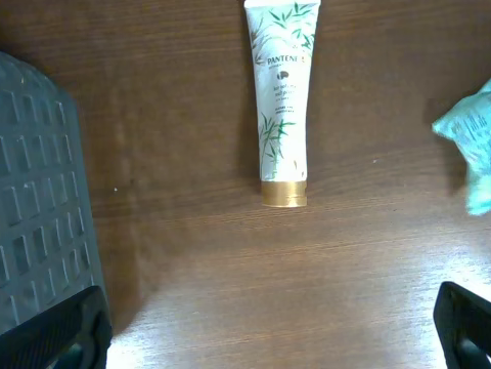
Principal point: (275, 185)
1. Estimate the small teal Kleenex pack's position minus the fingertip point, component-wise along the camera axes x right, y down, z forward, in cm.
(21.4, -9.3, 24.1)
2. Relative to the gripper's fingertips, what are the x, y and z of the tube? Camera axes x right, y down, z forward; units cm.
(0.7, -20.0, 23.7)
